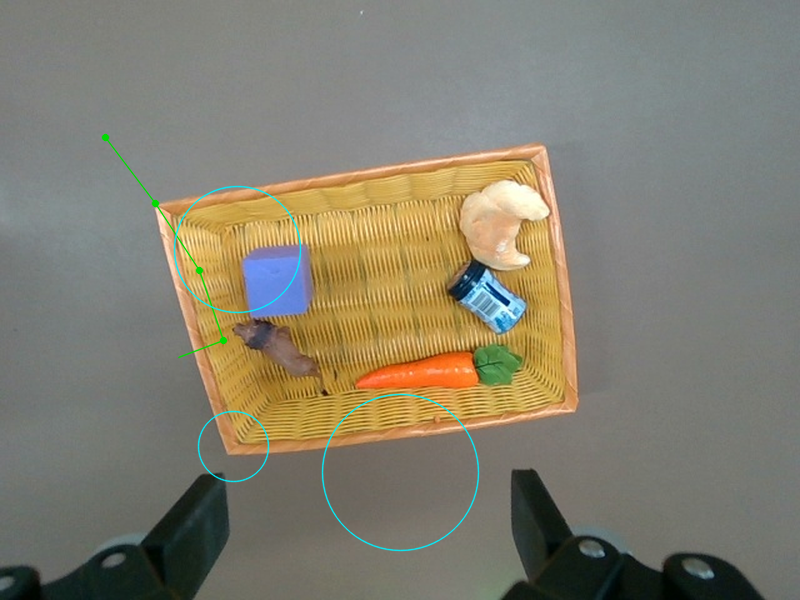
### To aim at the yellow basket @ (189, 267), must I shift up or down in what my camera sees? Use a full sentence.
Pointing the TCP at the yellow basket @ (189, 267) means moving it in the image up.

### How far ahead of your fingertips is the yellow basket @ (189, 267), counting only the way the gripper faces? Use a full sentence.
Counting only the direction the gripper points, the yellow basket @ (189, 267) is ahead of the jaw tips by 345 mm.

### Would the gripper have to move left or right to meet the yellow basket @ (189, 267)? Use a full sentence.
The yellow basket @ (189, 267) lies to the gripper's left.

